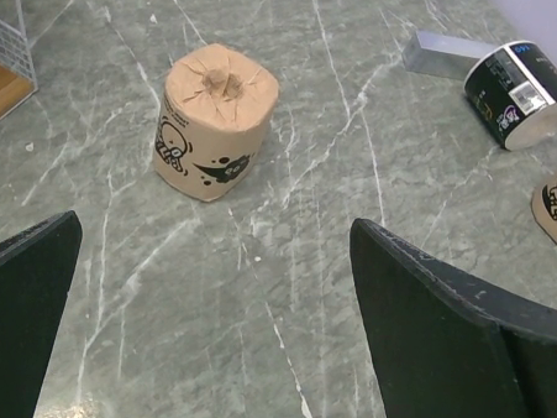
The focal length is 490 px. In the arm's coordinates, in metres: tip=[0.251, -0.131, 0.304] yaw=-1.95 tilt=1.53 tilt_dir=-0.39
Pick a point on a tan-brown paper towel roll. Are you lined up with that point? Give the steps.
Tan-brown paper towel roll: at (221, 95)
Spot straight below the gripper: (147, 412)
Offset right in the image ~ 0.030 m
Offset up in the image ~ 0.243 m
Image right, in the arm's axes = (cos(yaw), sin(yaw)) = (cos(-1.95), sin(-1.95)) = (-0.370, -0.929)
Image up, in the arm's axes = (-sin(yaw), cos(yaw)) = (0.929, -0.370)
Move = offset right * image right + offset up * image up = 0.030 * (-0.370, -0.929) + 0.243 * (0.929, -0.370) = (0.215, -0.118) m
New position = tip + move = (0.251, -0.131) + (0.215, -0.118) = (0.466, -0.249) m
Length of the move = sqrt(0.215**2 + (-0.118)**2) = 0.245 m
Lined up (within 0.02 m)? 0.245 >= 0.02, so no
